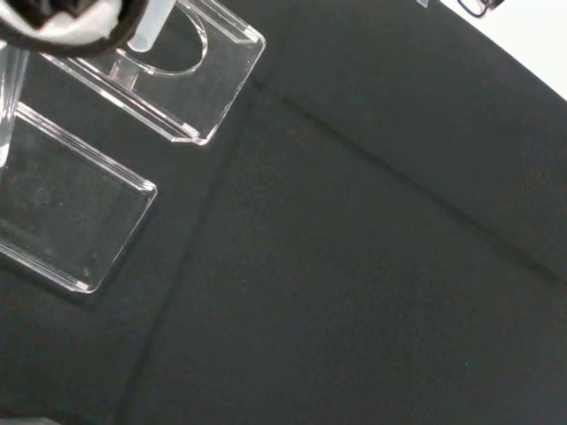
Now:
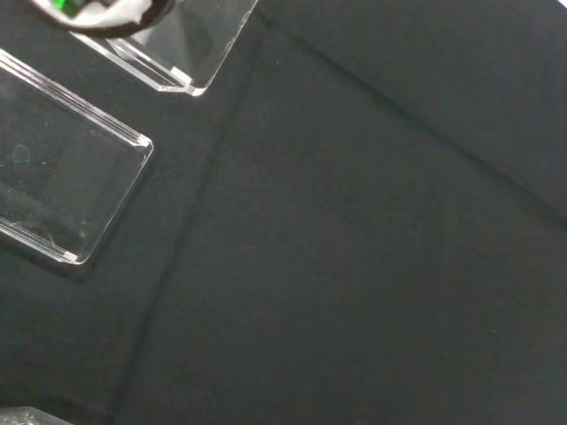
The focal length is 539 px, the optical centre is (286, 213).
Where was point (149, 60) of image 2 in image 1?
[164, 117]
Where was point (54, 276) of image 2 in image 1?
[67, 304]
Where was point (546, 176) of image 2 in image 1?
[514, 223]
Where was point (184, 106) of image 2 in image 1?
[187, 155]
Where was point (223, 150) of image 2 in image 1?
[218, 194]
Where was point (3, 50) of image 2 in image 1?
[28, 106]
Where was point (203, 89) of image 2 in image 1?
[206, 140]
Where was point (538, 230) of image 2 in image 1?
[507, 272]
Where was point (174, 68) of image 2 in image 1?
[184, 124]
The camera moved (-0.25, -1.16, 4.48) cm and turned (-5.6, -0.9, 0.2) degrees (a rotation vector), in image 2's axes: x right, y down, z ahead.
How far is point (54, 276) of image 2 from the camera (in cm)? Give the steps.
Match in image 1: (67, 304)
Lens distortion: small
Without the rotation = (67, 304) rotated by (5.6, 0.9, -0.2) degrees = (79, 251)
Disparity in x = 79 - 54 = 25 px
Pixels from centre = 79 - 286 = -207 px
Depth = (focal length · move right - pixels from centre · move ahead) / disparity = (539 · (-0.25) - (-207) · 4.48) / 25 = (-134.75 - (-927.36)) / 25 = 792.61 / 25 = 31.7 cm
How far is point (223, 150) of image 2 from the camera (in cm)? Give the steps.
Match in image 1: (218, 194)
Lens distortion: small
Without the rotation = (218, 194) rotated by (5.6, 0.9, -0.2) degrees = (226, 141)
Disparity in y = 141 - 150 = -9 px, too small to triangulate
Estimated depth ≈ 39.4 cm
